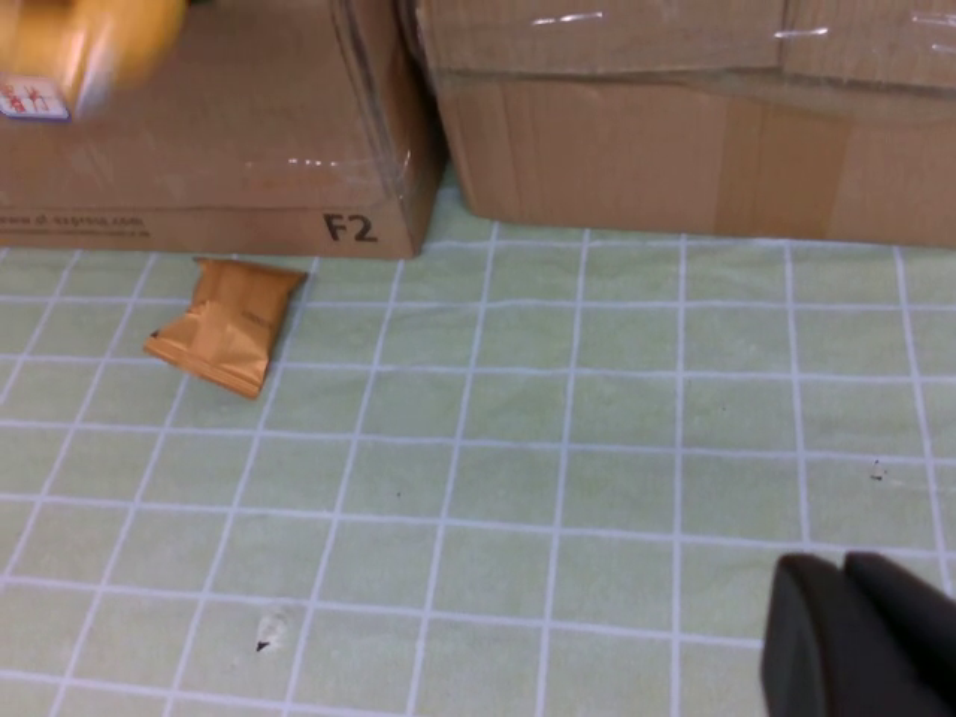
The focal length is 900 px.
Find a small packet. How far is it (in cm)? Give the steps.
Pixel: (220, 342)
Edge pixels: (199, 377), (244, 261)
Apparent size = sqrt((244 - 199)^2 + (377 - 261)^2) = 124 px
True size ≈ 6.5 cm
Depth = focal length * true size / apparent size = 900 * 6.5 / 124 = 47.2 cm
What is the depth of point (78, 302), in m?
0.494
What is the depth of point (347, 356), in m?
0.441
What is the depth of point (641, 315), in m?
0.427
